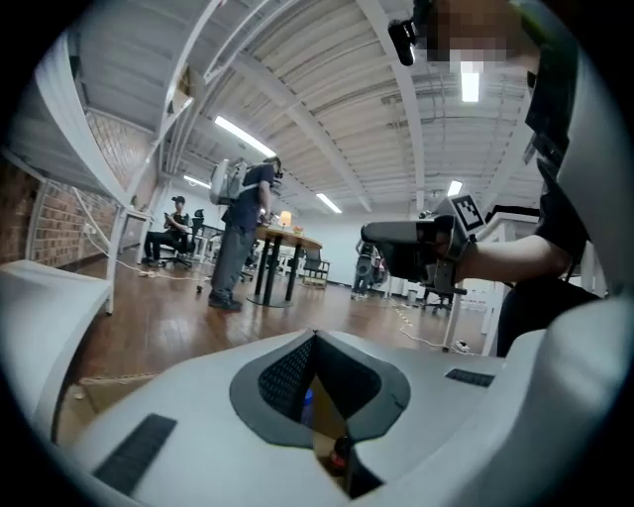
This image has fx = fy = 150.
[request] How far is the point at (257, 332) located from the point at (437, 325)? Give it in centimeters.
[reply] Approx. 194.8 centimeters.
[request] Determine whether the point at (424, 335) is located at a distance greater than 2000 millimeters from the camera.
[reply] No.
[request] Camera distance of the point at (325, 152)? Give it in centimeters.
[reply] Approx. 258.0 centimeters.
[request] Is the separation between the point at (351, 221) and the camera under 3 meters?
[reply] No.
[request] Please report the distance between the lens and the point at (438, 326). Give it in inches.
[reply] Approx. 53.8 inches.
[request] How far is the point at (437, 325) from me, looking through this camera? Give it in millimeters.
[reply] Approx. 1409 millimeters.
